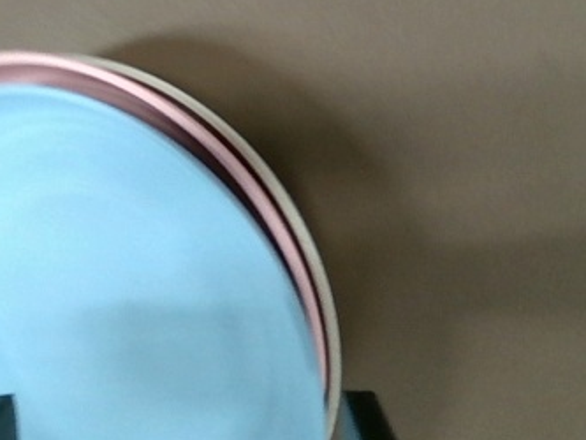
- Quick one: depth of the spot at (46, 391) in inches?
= 10.7
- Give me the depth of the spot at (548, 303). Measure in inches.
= 8.6
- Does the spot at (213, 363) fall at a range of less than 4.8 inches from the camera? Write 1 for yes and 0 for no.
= 0
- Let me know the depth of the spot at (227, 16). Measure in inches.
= 9.0
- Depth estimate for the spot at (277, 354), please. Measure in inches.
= 9.0
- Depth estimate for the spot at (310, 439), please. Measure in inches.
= 8.8
